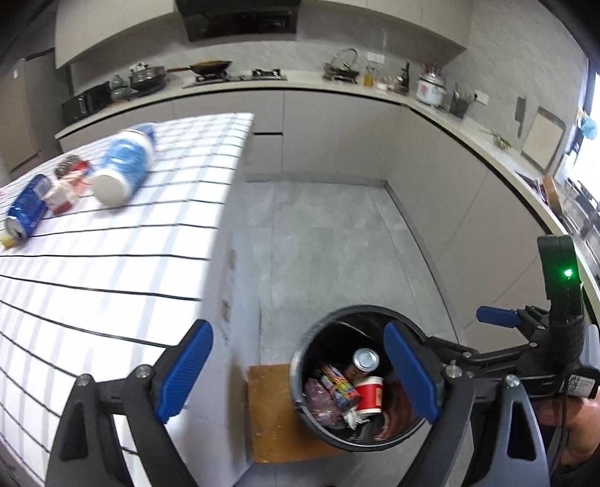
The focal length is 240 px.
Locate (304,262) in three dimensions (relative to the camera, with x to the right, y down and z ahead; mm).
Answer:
(26, 105, 1330)

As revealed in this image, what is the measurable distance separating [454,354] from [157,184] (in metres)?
0.360

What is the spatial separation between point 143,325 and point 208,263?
7.4cm

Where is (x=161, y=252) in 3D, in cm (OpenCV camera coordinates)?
(-12.2, 0.7, 18.2)

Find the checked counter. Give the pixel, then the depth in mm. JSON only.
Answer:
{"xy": [109, 265], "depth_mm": 165}

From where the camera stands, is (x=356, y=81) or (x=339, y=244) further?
(x=356, y=81)

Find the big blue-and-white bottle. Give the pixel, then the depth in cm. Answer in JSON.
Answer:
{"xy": [123, 165], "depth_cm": 20.6}

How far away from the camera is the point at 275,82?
1294 millimetres

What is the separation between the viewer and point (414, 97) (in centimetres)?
159.8

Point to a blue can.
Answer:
[26,211]

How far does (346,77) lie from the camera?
1498 mm

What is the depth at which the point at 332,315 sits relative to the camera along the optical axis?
0.370 m

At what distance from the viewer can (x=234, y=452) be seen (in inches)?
10.82

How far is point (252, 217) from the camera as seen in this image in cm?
156.6

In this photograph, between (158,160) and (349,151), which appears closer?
(158,160)

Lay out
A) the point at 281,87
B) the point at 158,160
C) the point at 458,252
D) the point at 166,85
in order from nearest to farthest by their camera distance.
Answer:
the point at 158,160 → the point at 458,252 → the point at 281,87 → the point at 166,85

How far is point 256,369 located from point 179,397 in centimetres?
51.3

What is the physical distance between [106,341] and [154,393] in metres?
0.112

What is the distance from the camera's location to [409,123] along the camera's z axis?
1385mm

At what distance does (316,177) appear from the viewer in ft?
6.145

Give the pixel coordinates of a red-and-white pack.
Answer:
[61, 198]
